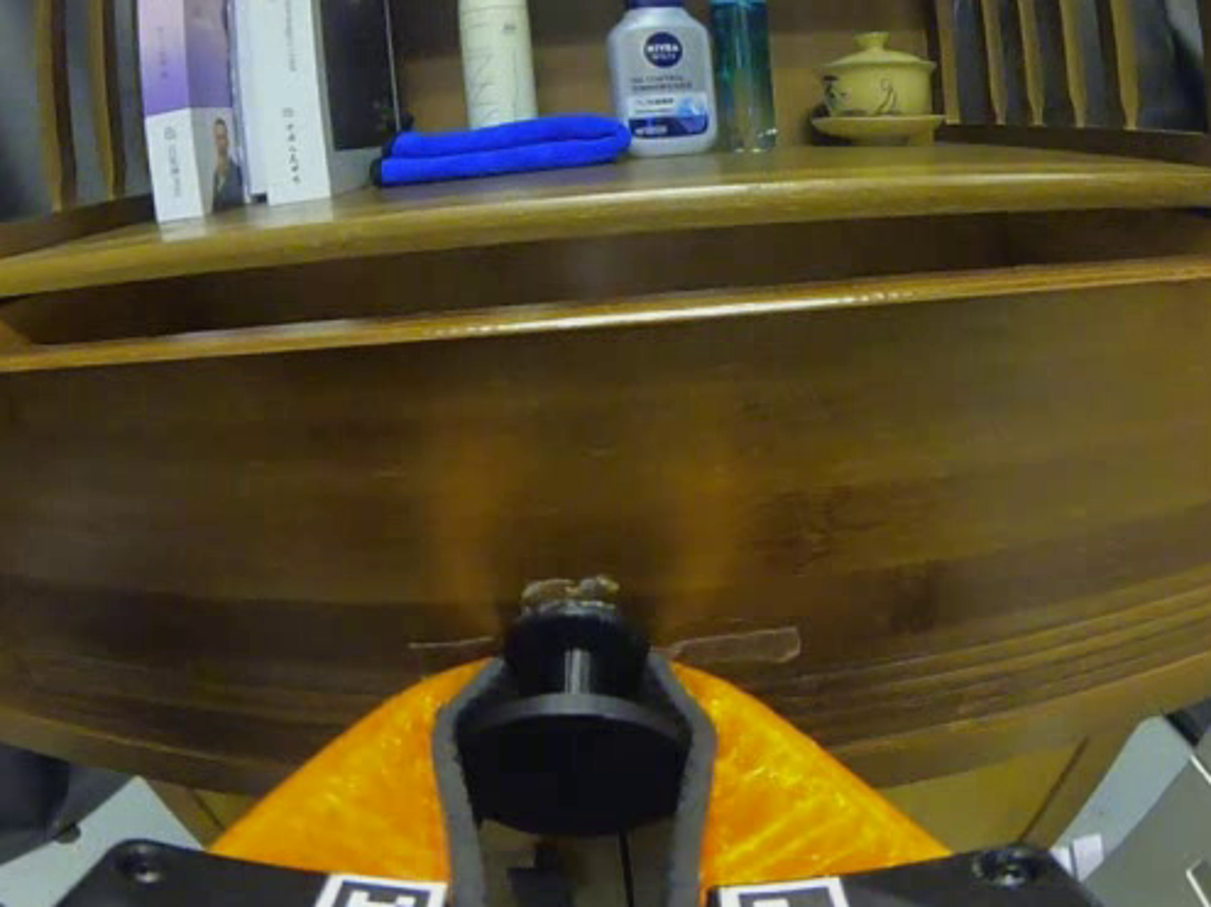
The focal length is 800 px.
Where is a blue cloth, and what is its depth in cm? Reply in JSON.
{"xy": [549, 143], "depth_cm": 41.9}
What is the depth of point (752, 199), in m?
0.25
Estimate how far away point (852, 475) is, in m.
0.14
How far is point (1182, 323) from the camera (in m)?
0.13
